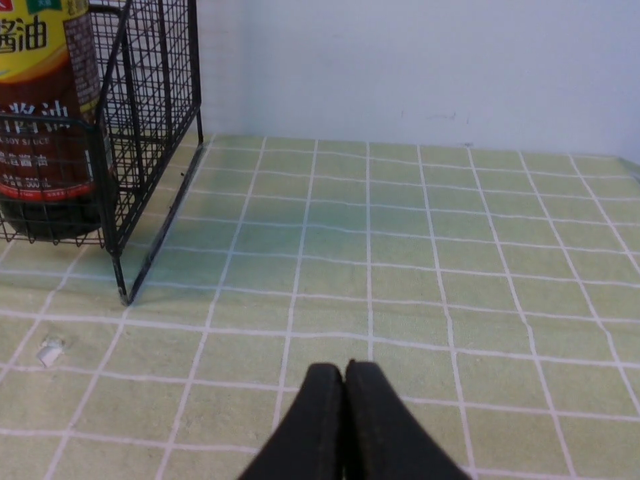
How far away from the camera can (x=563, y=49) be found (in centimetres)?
52.9

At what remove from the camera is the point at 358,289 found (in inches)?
15.53

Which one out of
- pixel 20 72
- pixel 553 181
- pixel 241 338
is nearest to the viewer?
pixel 20 72

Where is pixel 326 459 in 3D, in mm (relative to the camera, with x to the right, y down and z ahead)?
(1, 29, 80)

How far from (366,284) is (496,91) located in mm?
261

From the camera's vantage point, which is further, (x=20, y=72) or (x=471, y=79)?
(x=471, y=79)

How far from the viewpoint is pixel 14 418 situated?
0.975ft

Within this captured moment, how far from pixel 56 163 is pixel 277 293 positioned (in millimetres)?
149

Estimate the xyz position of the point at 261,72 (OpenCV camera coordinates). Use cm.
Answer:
(-5.3, -15.2, 55.1)

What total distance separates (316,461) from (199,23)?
19.99 inches

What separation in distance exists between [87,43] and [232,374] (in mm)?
192

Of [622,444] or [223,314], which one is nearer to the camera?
[622,444]

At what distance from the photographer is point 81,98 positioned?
328mm

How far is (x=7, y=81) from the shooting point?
303mm

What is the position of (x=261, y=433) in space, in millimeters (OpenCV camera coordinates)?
(-29, 96, 298)

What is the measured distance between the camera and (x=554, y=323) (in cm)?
37.6

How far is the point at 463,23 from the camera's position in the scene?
51.9 centimetres

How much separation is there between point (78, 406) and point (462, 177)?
14.34 inches

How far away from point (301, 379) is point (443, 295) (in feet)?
0.39

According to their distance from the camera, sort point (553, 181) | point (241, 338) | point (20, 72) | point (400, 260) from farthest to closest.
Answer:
point (553, 181) → point (400, 260) → point (241, 338) → point (20, 72)

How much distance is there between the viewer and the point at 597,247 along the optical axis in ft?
1.48

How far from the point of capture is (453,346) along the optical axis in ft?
1.17

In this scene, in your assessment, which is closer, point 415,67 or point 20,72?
point 20,72
